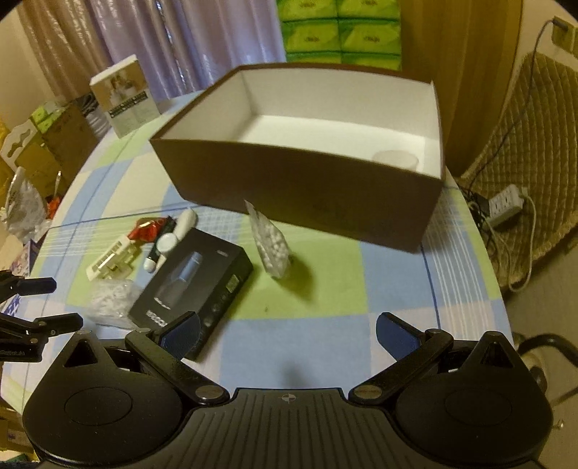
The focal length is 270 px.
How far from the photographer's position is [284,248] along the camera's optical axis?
245 millimetres

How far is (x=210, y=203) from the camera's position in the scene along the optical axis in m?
0.371

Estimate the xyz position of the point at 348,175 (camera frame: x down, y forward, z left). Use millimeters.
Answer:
(-67, 232, -54)

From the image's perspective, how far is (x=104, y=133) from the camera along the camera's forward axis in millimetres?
1171

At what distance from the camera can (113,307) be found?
0.270m

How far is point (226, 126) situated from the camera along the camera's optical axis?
17.09 inches

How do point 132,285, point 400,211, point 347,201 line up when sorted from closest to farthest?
1. point 400,211
2. point 347,201
3. point 132,285

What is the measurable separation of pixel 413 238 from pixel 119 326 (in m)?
0.364

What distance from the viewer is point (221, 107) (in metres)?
0.406

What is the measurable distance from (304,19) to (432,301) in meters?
0.589

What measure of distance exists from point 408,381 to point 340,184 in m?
0.210

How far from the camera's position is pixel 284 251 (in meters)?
0.245

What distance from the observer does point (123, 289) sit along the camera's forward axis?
284 millimetres

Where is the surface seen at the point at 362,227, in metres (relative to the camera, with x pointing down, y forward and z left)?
(-0.024, 0.287, -0.082)

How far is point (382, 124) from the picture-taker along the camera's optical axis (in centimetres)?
41.1

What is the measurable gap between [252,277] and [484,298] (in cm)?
27.2

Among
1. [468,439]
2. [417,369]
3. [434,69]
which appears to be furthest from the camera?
[434,69]

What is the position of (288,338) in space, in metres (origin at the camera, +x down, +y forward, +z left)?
(0.089, 0.260, 0.000)

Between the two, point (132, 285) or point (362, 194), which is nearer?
point (362, 194)

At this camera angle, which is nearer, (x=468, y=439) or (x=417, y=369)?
(x=468, y=439)

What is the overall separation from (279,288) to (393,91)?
345mm

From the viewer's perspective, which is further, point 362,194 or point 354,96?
point 354,96

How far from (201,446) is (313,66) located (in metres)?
0.472
